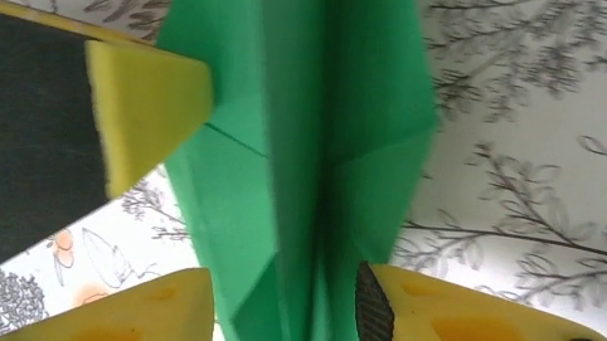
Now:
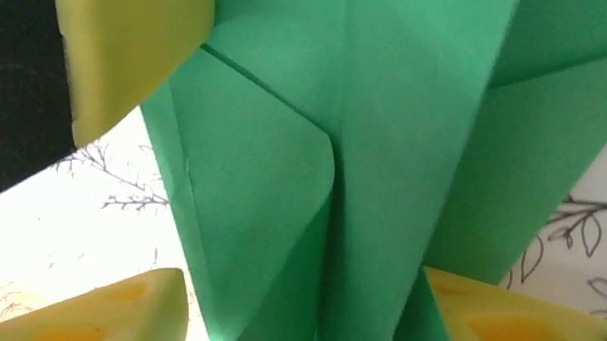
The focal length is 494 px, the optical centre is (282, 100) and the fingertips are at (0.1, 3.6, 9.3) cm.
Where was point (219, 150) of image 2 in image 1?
[224, 197]
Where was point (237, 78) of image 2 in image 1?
[231, 144]
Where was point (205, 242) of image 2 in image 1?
[217, 264]
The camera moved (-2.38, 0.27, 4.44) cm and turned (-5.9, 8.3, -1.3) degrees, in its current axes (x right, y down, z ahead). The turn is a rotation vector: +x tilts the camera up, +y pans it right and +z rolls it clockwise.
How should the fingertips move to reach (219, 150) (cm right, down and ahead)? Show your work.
In image 1: (224, 197)
Lens distortion: small
Corrected for the turn = (224, 197) rotated by (5.9, -8.3, 1.3) degrees = (149, 145)
Disparity in x = 149 − 219 = -70 px
Pixels from centre = 149 − 282 = -133 px
Depth = (focal length × move right − pixels from centre × move ahead) / disparity = (494 × (-2.38) − (-133) × 4.44) / (-70) = (-1175.72 − (-590.52)) / (-70) = -585.2 / (-70) = 8.4 cm
Right of the camera = (x − centre x) × depth / focal length = (219 − 282) × 8.4 / 494 = -1.1 cm
Down from the camera = (y − centre y) × depth / focal length = (150 − 100) × 8.4 / 494 = 0.9 cm
Offset = (right, down, depth) − fingertips = (-1.1, 0.9, 8.4) − (0.1, 3.6, 9.3) = (-1.2, -2.7, -0.9) cm
Between the fingers? no
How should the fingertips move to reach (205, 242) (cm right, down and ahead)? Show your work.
In image 1: (217, 264)
Lens distortion: small
Corrected for the turn = (217, 264) rotated by (5.9, -8.3, 1.3) degrees = (142, 211)
Disparity in x = 142 − 205 = -63 px
Pixels from centre = 142 − 282 = -140 px
Depth = (focal length × move right − pixels from centre × move ahead) / disparity = (494 × (-2.38) − (-140) × 4.44) / (-63) = (-1175.72 − (-621.6)) / (-63) = -554.12 / (-63) = 8.8 cm
Right of the camera = (x − centre x) × depth / focal length = (205 − 282) × 8.8 / 494 = -1.4 cm
Down from the camera = (y − centre y) × depth / focal length = (242 − 100) × 8.8 / 494 = 2.5 cm
Offset = (right, down, depth) − fingertips = (-1.4, 2.5, 8.8) − (0.1, 3.6, 9.3) = (-1.5, -1.1, -0.5) cm
Between the fingers? maybe
